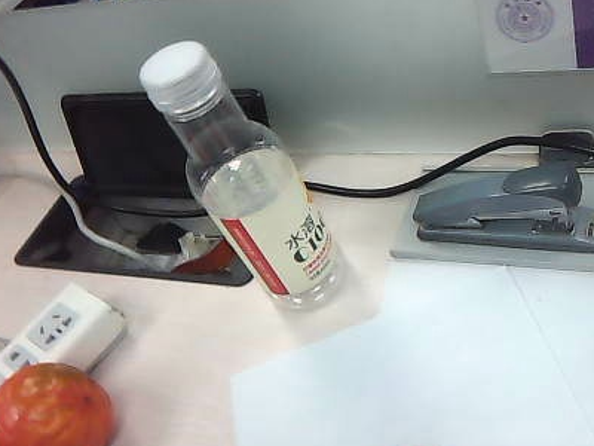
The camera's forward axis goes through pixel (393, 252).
Relative to the camera, where is the grey stapler? Axes are x right, y up, z backward; units are centimeters.

(8.8, 2.8, -44.3)

Estimate the offset from the camera to the white power strip in centimeters, expressed along x right, y up, z backward.

(-23.4, -5.7, -50.1)

